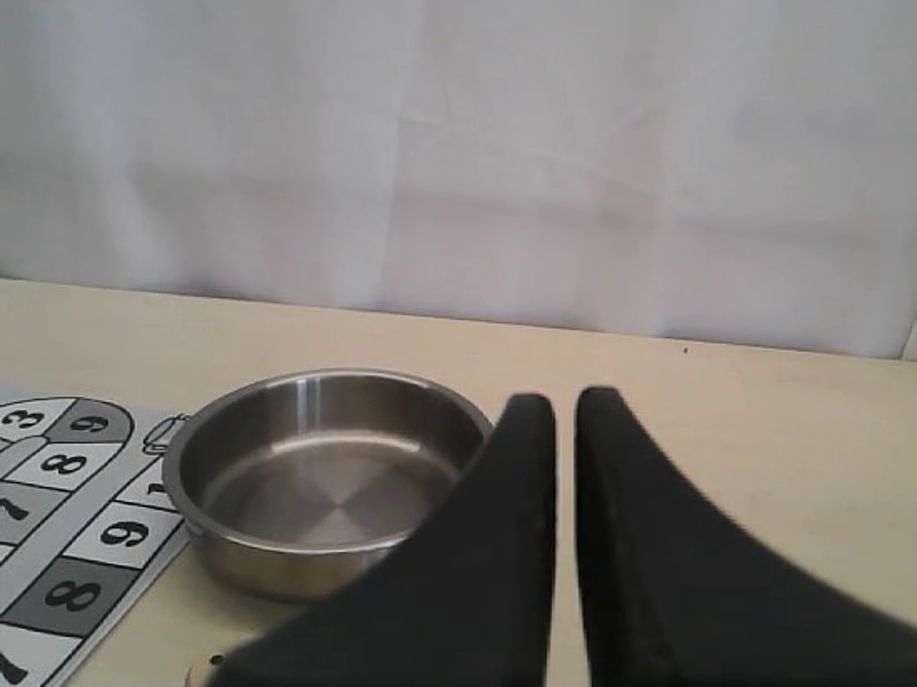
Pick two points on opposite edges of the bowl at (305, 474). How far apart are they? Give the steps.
Actual size ≈ 17.3 cm
Opposite edges: (194, 543), (449, 390)
Size in the image = sqrt((449 - 194)^2 + (543 - 390)^2) = 297 px
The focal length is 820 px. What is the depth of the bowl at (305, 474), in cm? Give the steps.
Distance from the camera = focal length * actual size / size in the image = 820 * 17.3 / 297 = 47.8 cm
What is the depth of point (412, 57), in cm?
65.8
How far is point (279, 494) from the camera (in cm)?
48.2
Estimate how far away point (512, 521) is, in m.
0.080
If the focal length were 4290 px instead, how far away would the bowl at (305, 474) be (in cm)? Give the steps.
Distance from the camera = focal length * actual size / size in the image = 4290 * 17.3 / 297 = 249.9 cm
